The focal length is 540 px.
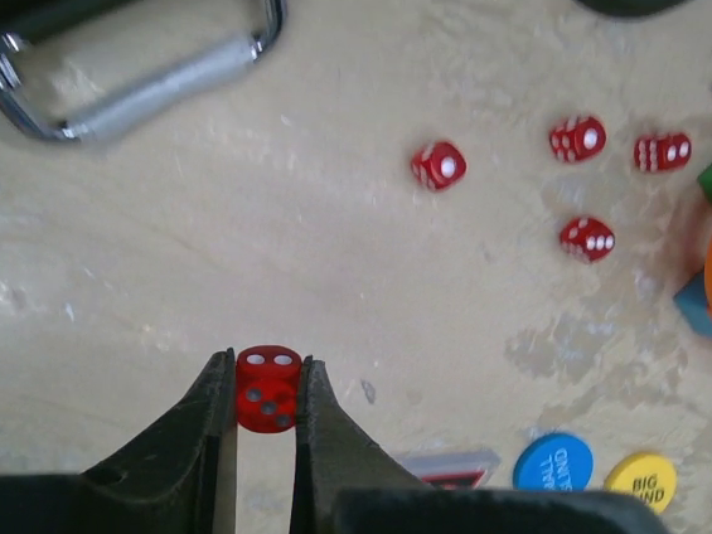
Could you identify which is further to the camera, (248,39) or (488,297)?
(488,297)

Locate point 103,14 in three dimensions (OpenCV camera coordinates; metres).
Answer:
(-0.097, -0.097, 0.199)

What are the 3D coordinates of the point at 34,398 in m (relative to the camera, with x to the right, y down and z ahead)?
(-0.142, 0.058, 0.223)

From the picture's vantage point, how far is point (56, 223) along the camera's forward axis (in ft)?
0.691

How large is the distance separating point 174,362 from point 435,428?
14.4 cm

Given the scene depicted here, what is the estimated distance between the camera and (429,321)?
0.914 ft

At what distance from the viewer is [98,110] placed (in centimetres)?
19.9

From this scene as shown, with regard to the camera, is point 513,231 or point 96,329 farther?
point 513,231

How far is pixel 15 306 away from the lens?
21.2 cm

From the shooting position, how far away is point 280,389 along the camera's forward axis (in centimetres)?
13.0

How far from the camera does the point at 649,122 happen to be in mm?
293

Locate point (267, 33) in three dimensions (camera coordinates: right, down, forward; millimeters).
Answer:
(-35, -92, 212)

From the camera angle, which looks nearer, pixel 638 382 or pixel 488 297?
pixel 488 297

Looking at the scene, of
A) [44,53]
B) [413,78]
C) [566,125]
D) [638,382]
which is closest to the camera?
[44,53]

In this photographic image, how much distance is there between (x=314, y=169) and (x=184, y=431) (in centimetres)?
16.9

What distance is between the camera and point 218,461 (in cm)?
7.9

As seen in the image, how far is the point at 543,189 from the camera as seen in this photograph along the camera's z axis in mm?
282

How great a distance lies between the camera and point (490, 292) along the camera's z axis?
0.286 meters

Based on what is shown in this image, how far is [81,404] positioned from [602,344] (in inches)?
10.90

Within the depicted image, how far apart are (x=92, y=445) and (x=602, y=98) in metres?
0.297

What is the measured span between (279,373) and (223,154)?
12.7 cm

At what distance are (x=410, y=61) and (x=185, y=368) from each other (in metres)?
0.171

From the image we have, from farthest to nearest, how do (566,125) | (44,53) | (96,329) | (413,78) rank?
(566,125) > (413,78) > (96,329) > (44,53)
